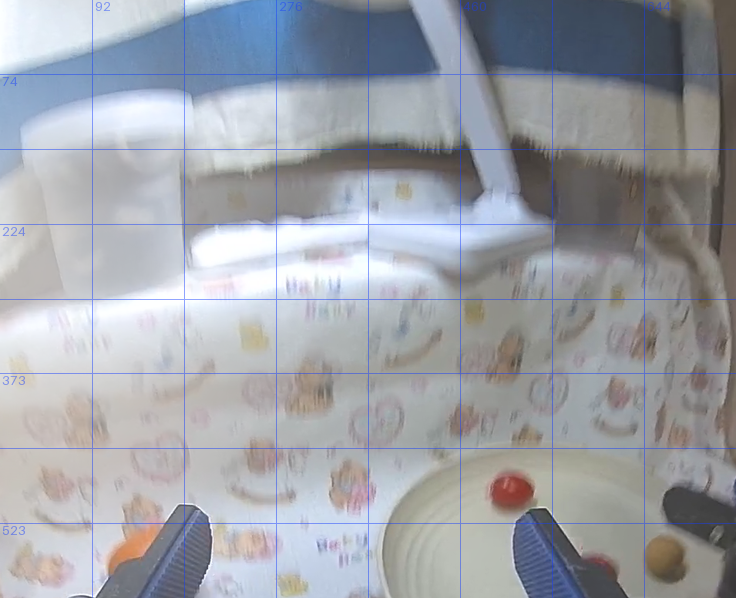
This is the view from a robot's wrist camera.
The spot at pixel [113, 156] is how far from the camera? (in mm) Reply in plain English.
It's about 212 mm away.

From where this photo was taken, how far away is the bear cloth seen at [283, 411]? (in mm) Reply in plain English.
The bear cloth seen at [283, 411] sits about 261 mm away.

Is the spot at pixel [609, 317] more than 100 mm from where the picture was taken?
yes

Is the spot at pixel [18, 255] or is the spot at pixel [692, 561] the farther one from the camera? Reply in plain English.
the spot at pixel [18, 255]

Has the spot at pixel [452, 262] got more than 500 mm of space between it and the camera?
no

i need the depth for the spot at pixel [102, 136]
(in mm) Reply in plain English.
Around 203 mm.

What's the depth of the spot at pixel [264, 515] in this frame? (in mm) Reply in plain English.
259 mm or so.

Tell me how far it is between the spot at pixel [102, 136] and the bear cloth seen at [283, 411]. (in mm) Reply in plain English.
It comes to 183 mm.

